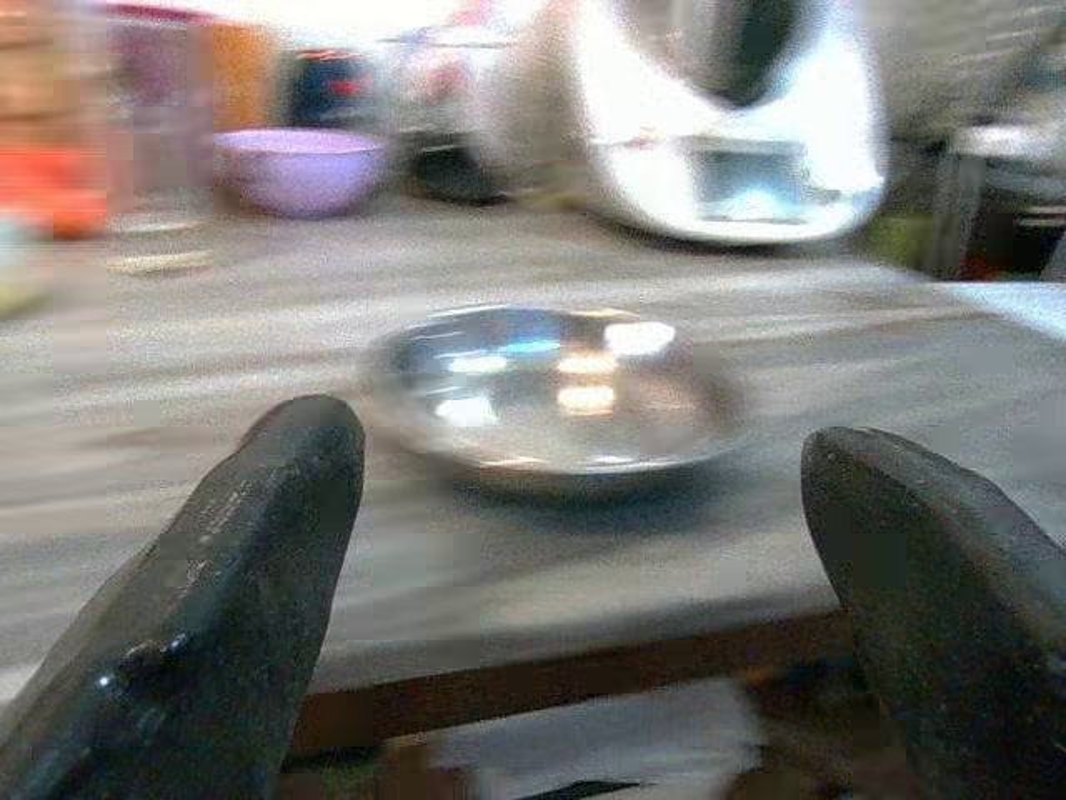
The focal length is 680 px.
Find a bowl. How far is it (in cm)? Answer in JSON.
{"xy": [527, 400], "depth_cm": 30.5}
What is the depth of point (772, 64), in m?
0.61
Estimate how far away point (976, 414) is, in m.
0.35
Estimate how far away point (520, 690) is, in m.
0.21
